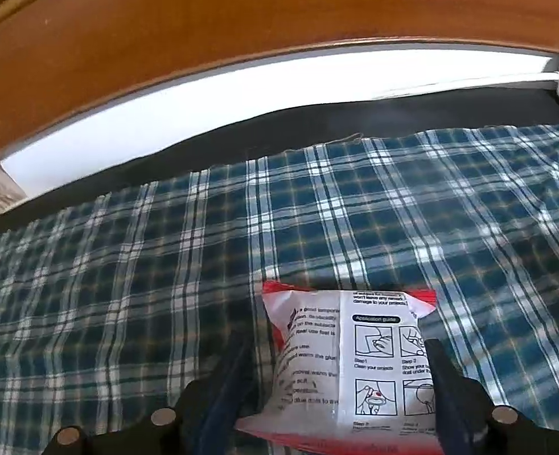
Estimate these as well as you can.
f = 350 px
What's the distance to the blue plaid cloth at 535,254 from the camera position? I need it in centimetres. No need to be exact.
14 centimetres

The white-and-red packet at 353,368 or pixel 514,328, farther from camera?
pixel 514,328

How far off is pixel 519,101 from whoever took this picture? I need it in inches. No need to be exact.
9 inches

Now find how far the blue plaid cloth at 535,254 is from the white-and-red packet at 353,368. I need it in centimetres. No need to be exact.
12 centimetres

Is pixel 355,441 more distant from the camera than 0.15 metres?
no

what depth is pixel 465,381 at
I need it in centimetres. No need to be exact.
8 centimetres

